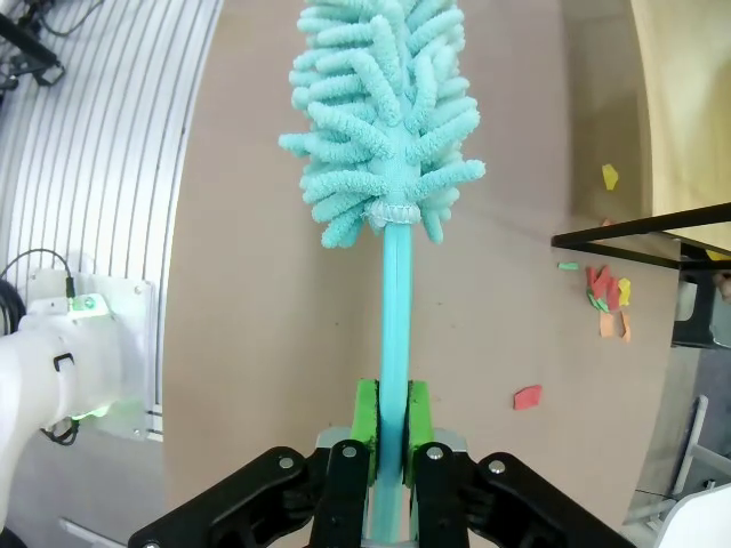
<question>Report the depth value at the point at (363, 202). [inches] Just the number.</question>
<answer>4.9</answer>
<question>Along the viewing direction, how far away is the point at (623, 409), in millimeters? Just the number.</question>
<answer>369</answer>
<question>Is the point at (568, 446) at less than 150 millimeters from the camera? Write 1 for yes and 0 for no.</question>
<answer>0</answer>
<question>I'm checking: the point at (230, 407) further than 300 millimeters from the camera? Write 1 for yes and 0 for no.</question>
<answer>1</answer>
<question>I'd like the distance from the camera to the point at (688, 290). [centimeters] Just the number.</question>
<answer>62.0</answer>
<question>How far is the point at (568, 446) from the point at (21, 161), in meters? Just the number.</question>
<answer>0.956</answer>
